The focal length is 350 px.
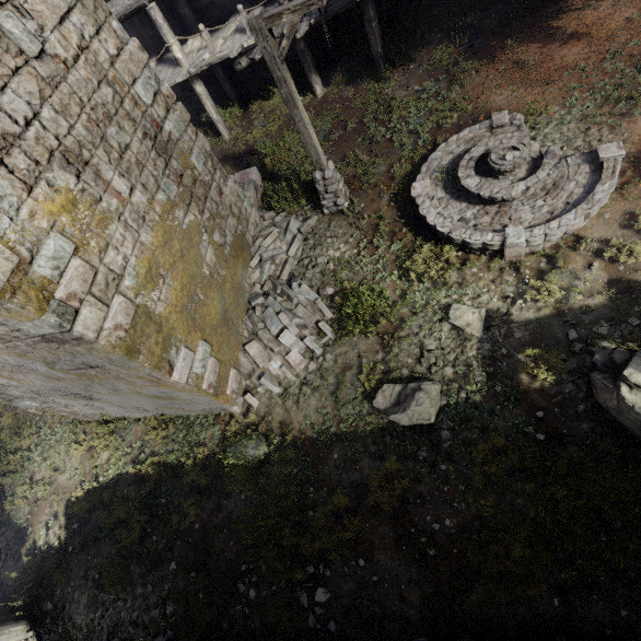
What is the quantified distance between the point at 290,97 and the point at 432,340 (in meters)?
6.32

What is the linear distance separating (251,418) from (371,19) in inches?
510

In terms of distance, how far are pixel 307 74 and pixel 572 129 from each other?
9.16 meters

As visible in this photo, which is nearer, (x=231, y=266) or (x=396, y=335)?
(x=396, y=335)

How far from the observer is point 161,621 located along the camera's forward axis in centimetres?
711

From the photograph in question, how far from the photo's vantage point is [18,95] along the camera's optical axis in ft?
16.4

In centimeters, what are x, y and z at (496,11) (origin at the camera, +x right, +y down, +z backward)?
(574, -1006, -1166)

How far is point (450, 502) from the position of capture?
6057 mm

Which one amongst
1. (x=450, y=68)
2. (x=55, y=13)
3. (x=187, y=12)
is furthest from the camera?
(x=187, y=12)

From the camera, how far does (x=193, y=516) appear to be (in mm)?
7883

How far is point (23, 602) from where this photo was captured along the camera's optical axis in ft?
27.0

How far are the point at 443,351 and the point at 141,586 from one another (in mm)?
8518

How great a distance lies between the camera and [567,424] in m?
5.88

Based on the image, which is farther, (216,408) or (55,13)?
(216,408)

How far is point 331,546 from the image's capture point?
6285mm

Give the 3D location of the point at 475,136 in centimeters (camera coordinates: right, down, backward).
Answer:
(404, -479, -923)

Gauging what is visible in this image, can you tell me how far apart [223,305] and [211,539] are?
529cm

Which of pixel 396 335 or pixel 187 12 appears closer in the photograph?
pixel 396 335

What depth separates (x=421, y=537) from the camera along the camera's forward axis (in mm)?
5933

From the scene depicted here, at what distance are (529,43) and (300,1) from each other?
784 centimetres

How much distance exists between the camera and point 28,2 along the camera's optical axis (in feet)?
17.8

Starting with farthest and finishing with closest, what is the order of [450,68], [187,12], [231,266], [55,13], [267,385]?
[187,12]
[450,68]
[231,266]
[267,385]
[55,13]

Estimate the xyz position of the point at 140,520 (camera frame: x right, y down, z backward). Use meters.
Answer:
(-4.45, 4.96, -8.57)
